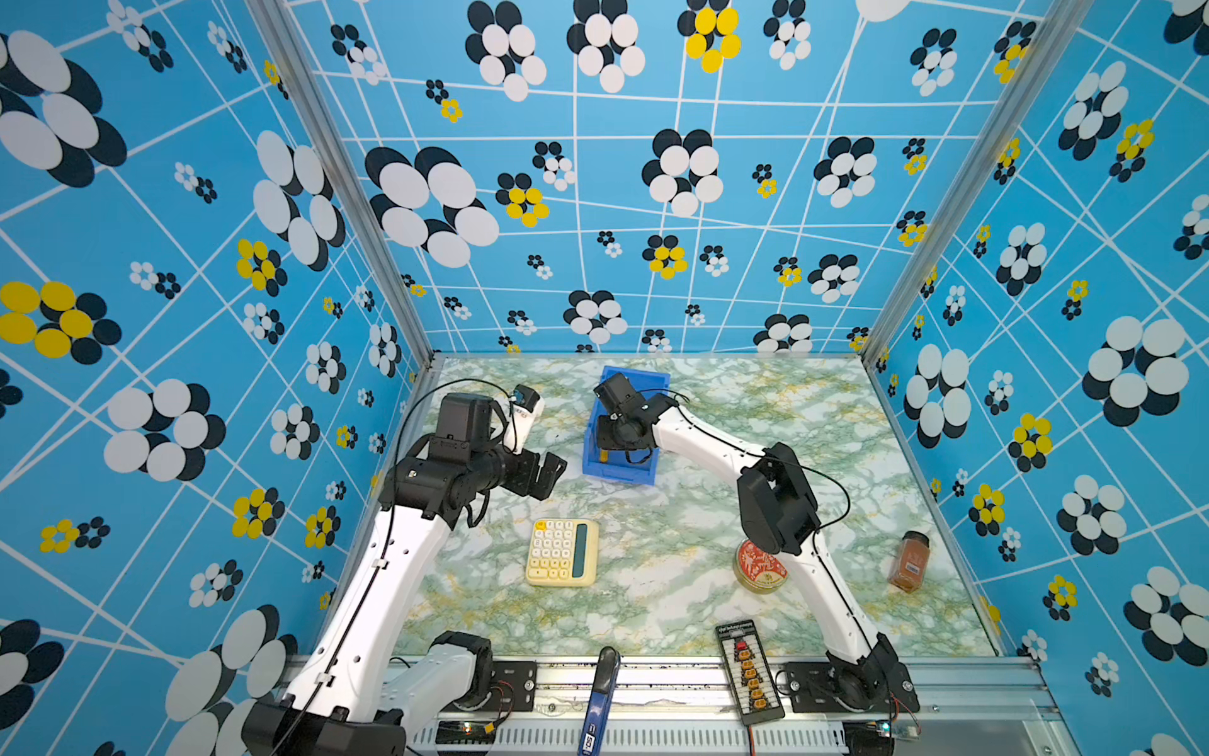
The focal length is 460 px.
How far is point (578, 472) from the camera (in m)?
0.98
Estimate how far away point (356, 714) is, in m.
0.38
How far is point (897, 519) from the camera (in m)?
0.94
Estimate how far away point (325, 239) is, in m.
0.86
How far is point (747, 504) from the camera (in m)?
0.60
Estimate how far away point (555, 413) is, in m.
1.11
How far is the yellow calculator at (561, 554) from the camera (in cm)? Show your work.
Opposite edges: (561, 521), (561, 586)
Physical span ≈ 11.8 cm
Span in the image = 586 - 521 = 65 px
Distance = focal length * physical span / span in the image = 460 * 11.8 / 65 = 83.5 cm
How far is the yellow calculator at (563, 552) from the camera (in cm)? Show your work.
Opposite edges: (527, 552), (599, 552)
Physical span ≈ 13.4 cm
Span in the image = 599 - 527 = 72 px
Distance = focal length * physical span / span in the image = 460 * 13.4 / 72 = 85.6 cm
